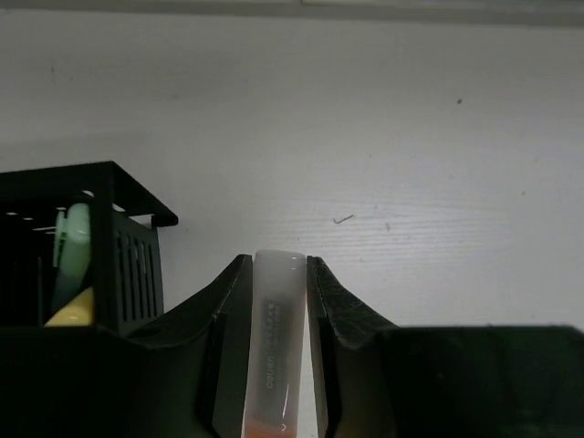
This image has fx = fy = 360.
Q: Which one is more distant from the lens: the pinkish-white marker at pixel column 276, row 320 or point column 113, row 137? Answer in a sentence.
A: Point column 113, row 137 is further.
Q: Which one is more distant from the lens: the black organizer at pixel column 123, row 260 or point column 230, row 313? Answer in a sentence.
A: The black organizer at pixel column 123, row 260 is further.
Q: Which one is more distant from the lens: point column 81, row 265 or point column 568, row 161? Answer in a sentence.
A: Point column 568, row 161 is further.
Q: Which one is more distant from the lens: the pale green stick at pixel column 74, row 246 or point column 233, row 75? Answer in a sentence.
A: Point column 233, row 75 is further.
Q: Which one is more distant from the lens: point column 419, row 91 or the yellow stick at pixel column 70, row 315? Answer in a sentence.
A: Point column 419, row 91 is further.
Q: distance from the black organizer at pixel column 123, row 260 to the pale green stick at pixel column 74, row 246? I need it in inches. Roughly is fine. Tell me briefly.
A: Straight line: 1 inch.
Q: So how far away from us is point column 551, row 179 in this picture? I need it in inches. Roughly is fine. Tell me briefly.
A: Maybe 13 inches.
